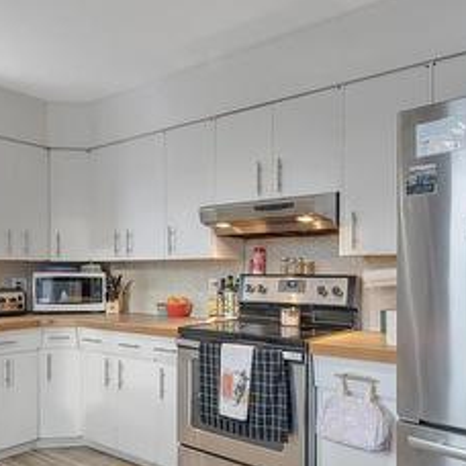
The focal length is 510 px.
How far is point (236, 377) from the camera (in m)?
2.427
